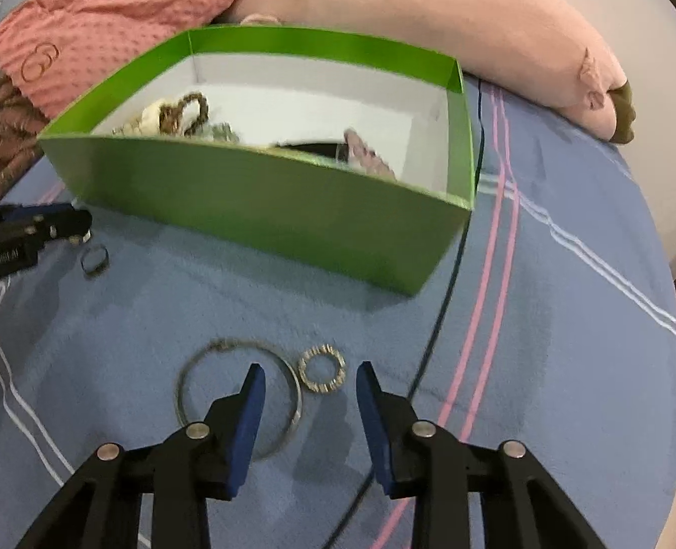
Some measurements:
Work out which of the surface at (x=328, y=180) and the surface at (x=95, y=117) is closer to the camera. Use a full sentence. In this photo, of the surface at (x=328, y=180) and the surface at (x=95, y=117), the one closer to the camera is the surface at (x=328, y=180).
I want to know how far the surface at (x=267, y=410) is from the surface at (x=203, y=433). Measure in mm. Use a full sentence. In the real scene, the surface at (x=267, y=410) and the surface at (x=203, y=433) are separated by 65 millimeters, point to point.
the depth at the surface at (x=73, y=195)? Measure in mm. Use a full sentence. The distance between the lens and the surface at (x=73, y=195) is 187 millimeters.
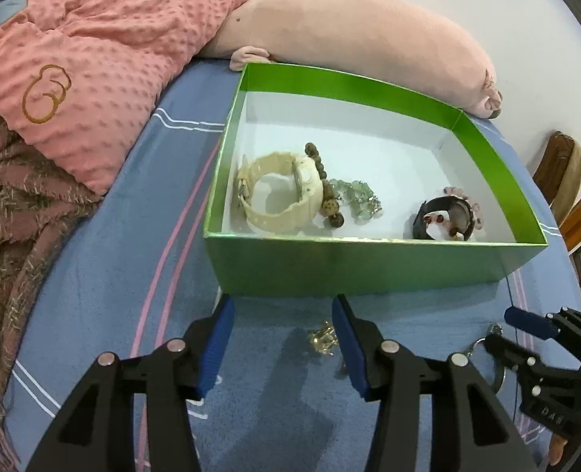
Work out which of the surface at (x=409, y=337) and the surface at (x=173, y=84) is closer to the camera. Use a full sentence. In this photo, of the surface at (x=409, y=337) and the surface at (x=173, y=84), the one closer to the camera is the surface at (x=409, y=337).
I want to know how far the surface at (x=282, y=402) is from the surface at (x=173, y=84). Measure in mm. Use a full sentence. In the real scene, the surface at (x=282, y=402) and the surface at (x=173, y=84) are separated by 403 millimeters, point to point.
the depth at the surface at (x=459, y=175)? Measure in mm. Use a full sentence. The distance between the lens and the surface at (x=459, y=175) is 256 millimeters.
